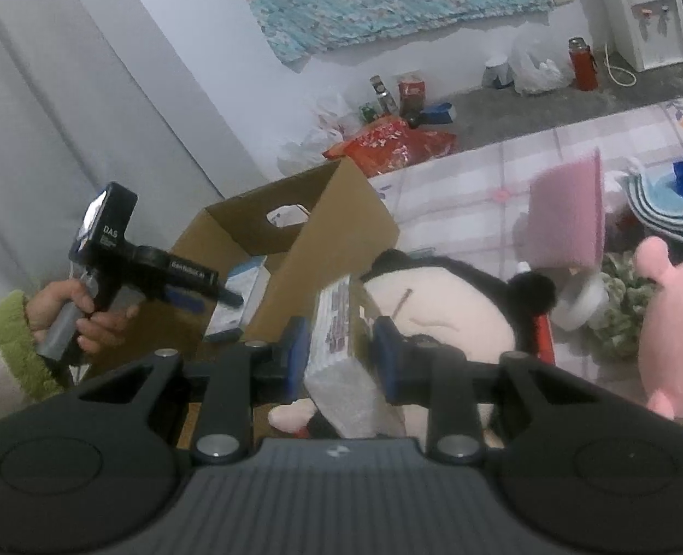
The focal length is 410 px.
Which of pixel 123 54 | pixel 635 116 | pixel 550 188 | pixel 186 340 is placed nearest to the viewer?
pixel 550 188

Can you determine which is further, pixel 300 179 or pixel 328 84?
pixel 328 84

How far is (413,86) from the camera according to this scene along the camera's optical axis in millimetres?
1641

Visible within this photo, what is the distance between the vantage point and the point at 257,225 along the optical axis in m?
0.588

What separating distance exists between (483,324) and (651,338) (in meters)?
0.108

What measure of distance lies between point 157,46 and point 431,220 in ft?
4.314

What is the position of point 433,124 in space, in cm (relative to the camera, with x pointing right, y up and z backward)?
(37.2, 61.4, -154.3)

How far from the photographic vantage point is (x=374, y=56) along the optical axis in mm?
1616

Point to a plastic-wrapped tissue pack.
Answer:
(341, 361)

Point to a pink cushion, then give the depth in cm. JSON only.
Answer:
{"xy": [570, 211], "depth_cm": 26.9}

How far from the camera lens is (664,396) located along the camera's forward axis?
0.174 m

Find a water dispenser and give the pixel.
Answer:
(644, 17)

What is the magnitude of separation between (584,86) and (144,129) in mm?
1697

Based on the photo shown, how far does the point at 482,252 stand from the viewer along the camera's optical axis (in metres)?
0.392

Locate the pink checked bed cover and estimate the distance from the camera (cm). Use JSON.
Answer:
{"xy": [496, 159], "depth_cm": 46.5}

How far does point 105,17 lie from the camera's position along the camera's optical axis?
113.6 centimetres

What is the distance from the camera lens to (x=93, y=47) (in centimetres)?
117.8

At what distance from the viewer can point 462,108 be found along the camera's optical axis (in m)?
1.527

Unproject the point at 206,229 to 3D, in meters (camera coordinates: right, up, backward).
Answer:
(-0.208, 0.072, -0.606)

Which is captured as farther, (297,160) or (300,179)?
(297,160)

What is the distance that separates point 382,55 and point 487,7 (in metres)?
0.518

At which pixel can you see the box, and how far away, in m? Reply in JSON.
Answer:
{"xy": [333, 224], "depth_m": 0.396}
